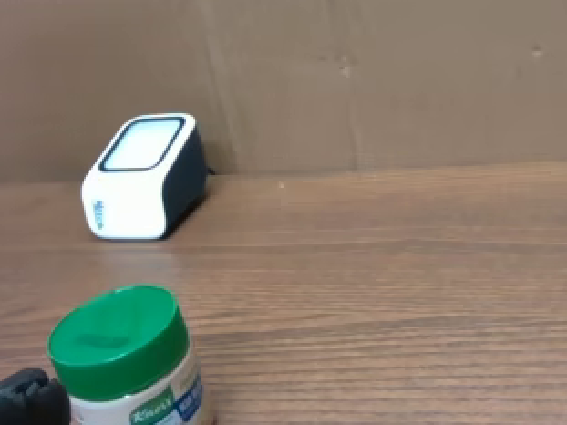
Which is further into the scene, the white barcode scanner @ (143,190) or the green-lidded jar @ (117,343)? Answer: The white barcode scanner
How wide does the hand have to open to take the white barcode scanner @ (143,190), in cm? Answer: 11.8 cm
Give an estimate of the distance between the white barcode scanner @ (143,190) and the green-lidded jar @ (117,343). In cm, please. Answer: 28.9 cm
